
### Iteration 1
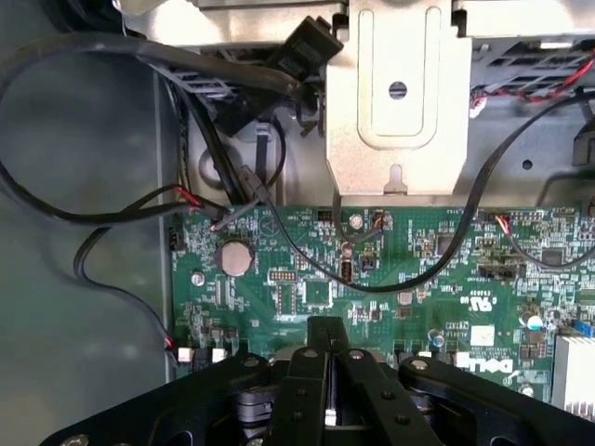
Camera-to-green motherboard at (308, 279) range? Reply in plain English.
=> The distance between the lens and the green motherboard at (308, 279) is 21.8cm.

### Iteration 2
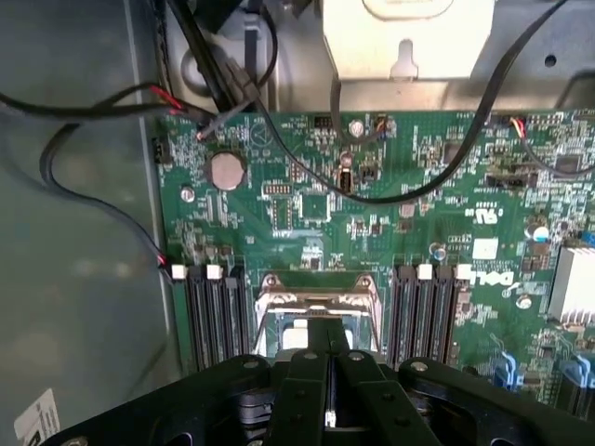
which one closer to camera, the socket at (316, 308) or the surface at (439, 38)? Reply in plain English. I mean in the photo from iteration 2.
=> Between the socket at (316, 308) and the surface at (439, 38), the one more in the foreground is the surface at (439, 38).

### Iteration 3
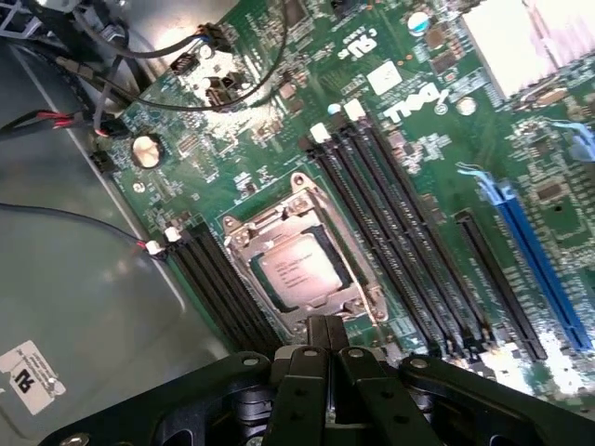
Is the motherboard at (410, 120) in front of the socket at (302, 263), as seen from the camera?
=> Yep
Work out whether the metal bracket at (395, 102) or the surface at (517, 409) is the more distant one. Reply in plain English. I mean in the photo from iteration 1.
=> For the metal bracket at (395, 102) versus the surface at (517, 409), the deeper object is the metal bracket at (395, 102).
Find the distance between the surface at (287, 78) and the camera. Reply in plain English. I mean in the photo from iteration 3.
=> Along the camera's viewing axis, the surface at (287, 78) is 19.6cm out.
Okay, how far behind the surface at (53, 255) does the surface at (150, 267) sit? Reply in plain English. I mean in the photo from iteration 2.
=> How much farther the surface at (150, 267) is than the surface at (53, 255) from the camera: 7.6cm.
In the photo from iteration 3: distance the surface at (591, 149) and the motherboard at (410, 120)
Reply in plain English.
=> The direct distance between the surface at (591, 149) and the motherboard at (410, 120) works out to 7.7cm.
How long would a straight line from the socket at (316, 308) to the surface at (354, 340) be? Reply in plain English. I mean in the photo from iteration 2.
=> As the crow flies, the socket at (316, 308) to the surface at (354, 340) is 3.2cm.
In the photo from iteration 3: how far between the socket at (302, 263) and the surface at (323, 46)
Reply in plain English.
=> Straight-line distance, the socket at (302, 263) to the surface at (323, 46): 11.9cm.
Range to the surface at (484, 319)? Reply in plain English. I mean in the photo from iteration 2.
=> The surface at (484, 319) appears at a camera distance of 22.0cm.
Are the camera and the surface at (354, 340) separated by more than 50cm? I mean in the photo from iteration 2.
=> Nope
